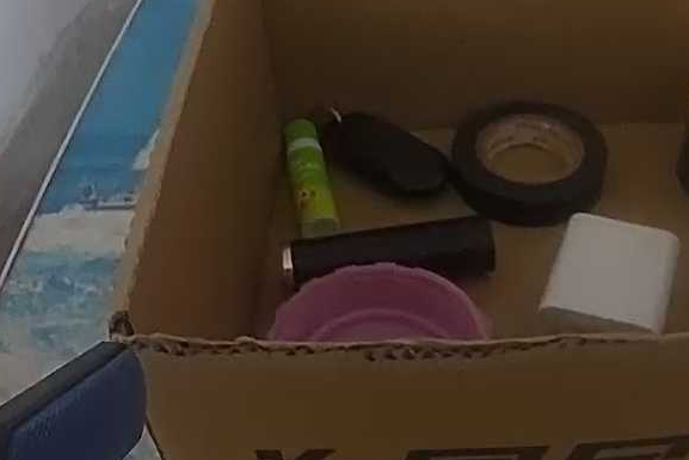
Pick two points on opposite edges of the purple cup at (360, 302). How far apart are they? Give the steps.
Actual span ≈ 6.2 cm
Edge pixels: (284, 304), (471, 300)
Span in pixels = √((471 - 284)² + (304 - 300)²) = 187 px
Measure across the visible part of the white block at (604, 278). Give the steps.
Actual span ≈ 4.1 cm
Edge pixels: (553, 268), (670, 291)
Span in pixels = √((670 - 553)² + (291 - 268)²) = 119 px
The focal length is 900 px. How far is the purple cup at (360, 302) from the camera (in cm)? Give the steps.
Distance from the camera = focal length × actual span / span in pixels = 900 × 6.2 / 187 = 29.8 cm
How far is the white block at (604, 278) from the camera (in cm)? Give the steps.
Distance from the camera = focal length × actual span / span in pixels = 900 × 4.1 / 119 = 31.0 cm
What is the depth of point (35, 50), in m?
1.199
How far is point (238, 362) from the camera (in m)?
0.176
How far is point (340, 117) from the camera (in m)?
0.389
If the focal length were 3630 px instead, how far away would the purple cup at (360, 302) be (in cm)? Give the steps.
Distance from the camera = focal length × actual span / span in pixels = 3630 × 6.2 / 187 = 120.4 cm
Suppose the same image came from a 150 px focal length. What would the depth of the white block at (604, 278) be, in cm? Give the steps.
Distance from the camera = focal length × actual span / span in pixels = 150 × 4.1 / 119 = 5.2 cm
